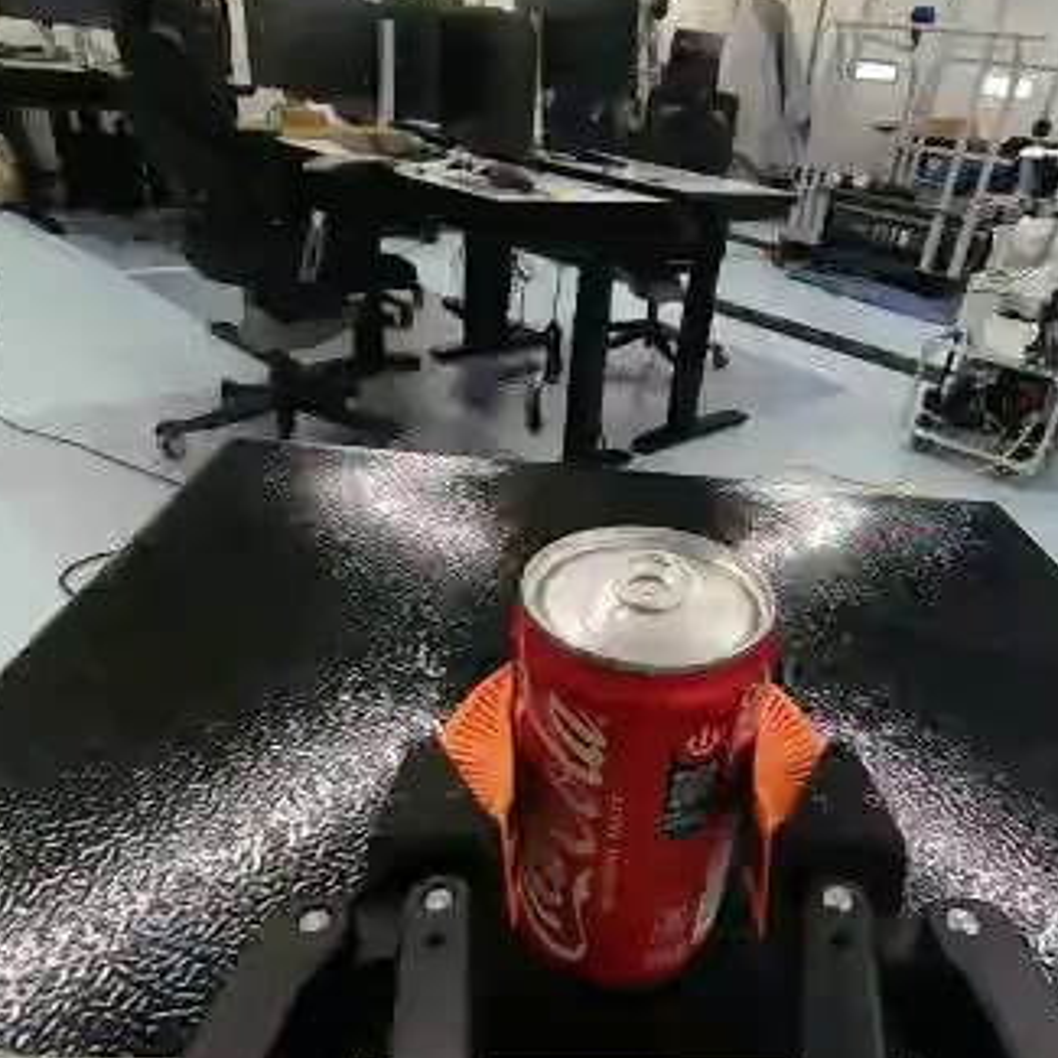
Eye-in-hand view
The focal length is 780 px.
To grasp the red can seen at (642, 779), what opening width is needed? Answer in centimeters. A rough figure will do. The red can seen at (642, 779): about 5 centimeters.
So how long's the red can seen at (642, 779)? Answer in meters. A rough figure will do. Estimated 0.11 meters.
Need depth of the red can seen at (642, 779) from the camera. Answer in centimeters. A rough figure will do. Roughly 16 centimeters from the viewpoint.
